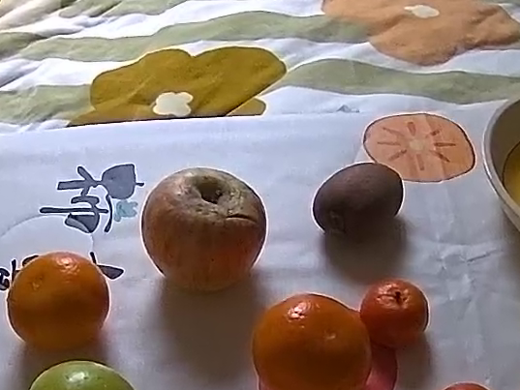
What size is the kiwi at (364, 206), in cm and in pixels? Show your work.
True size ≈ 4.7 cm
Edges: (333, 175), (386, 228)
Size in pixels = √((386 − 333)² + (228 − 175)²) = 75 px
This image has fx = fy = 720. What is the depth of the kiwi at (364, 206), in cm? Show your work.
Distance from the camera = focal length × true size ÷ size in pixels = 720 × 4.7 ÷ 75 = 45.1 cm
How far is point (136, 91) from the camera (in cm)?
94.1
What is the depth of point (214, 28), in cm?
101.2
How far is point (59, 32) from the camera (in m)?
1.087
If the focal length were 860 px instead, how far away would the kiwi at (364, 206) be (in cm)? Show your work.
Distance from the camera = focal length × true size ÷ size in pixels = 860 × 4.7 ÷ 75 = 53.9 cm
